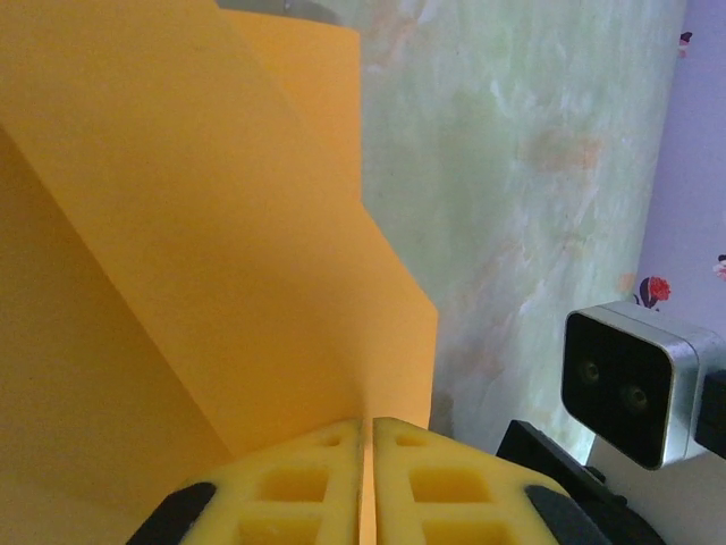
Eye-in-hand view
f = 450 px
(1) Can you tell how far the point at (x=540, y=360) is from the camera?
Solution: The scene depth at the point at (x=540, y=360) is 26.5 centimetres.
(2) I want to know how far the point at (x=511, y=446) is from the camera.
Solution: Looking through the camera, the point at (x=511, y=446) is about 18.7 centimetres away.
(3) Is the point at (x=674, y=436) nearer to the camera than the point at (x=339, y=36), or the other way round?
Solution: When the point at (x=339, y=36) and the point at (x=674, y=436) are compared by distance to the camera, the closer is the point at (x=339, y=36).
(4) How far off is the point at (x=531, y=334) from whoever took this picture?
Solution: The point at (x=531, y=334) sits 24.2 centimetres from the camera.
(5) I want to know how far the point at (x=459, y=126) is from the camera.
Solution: The point at (x=459, y=126) sits 14.2 centimetres from the camera.
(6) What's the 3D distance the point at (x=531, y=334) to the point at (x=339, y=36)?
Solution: The distance separating the point at (x=531, y=334) and the point at (x=339, y=36) is roughly 19.7 centimetres.
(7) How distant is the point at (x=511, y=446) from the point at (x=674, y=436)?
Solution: Measured point to point, the point at (x=674, y=436) and the point at (x=511, y=446) are 7.0 centimetres apart.
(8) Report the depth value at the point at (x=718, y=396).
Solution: The camera is separated from the point at (x=718, y=396) by 12.3 centimetres.
